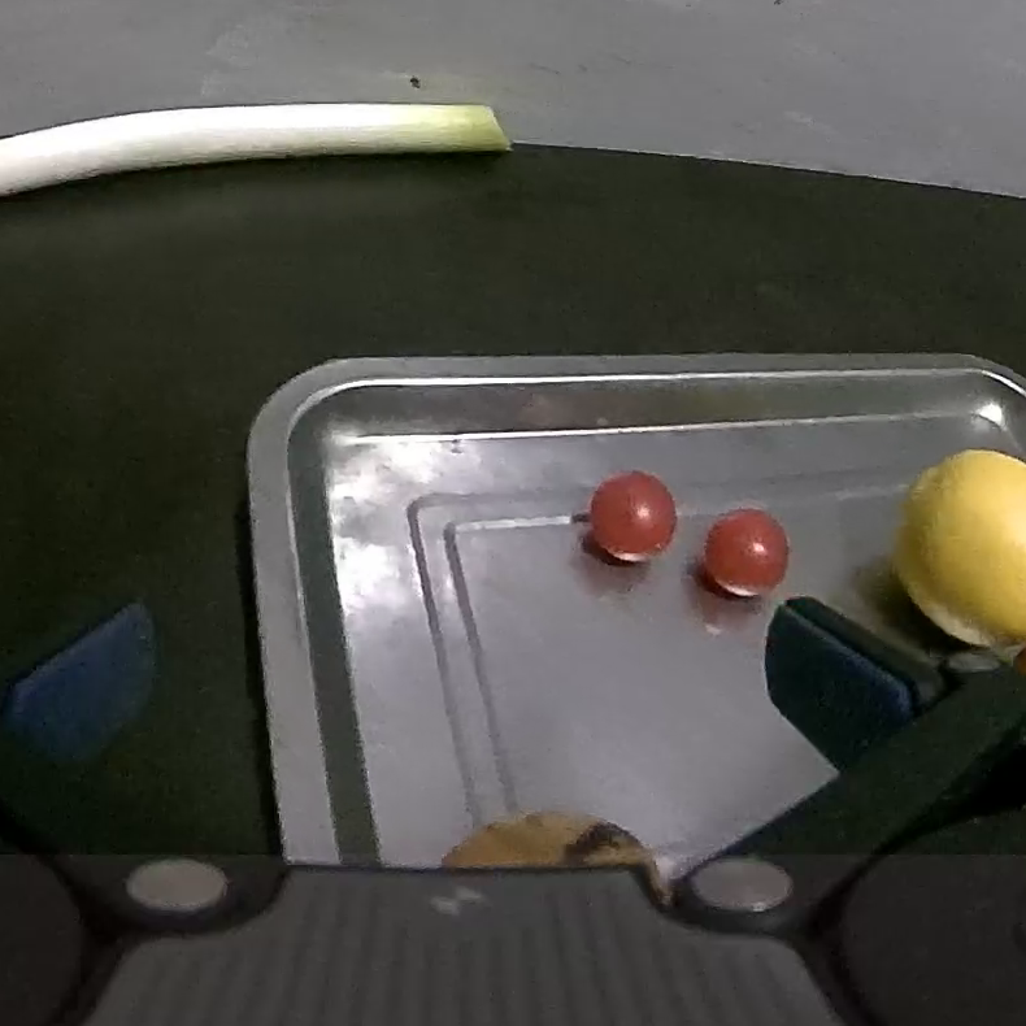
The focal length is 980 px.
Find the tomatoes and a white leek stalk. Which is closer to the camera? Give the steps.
Tomatoes: at (631, 513), depth ~ 25.4 cm
White leek stalk: at (220, 140), depth ~ 36.9 cm
Depths: 25.4 < 36.9
Closer to the camera: tomatoes
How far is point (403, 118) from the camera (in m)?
0.390
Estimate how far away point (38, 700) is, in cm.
10.2
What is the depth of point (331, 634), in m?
0.233
